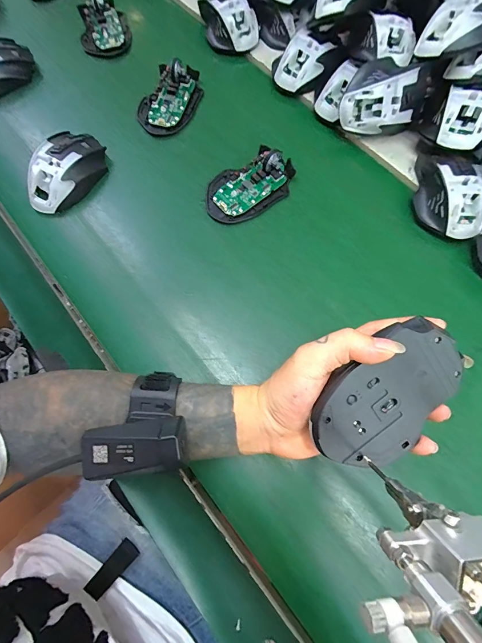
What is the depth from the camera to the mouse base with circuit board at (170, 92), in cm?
44.1
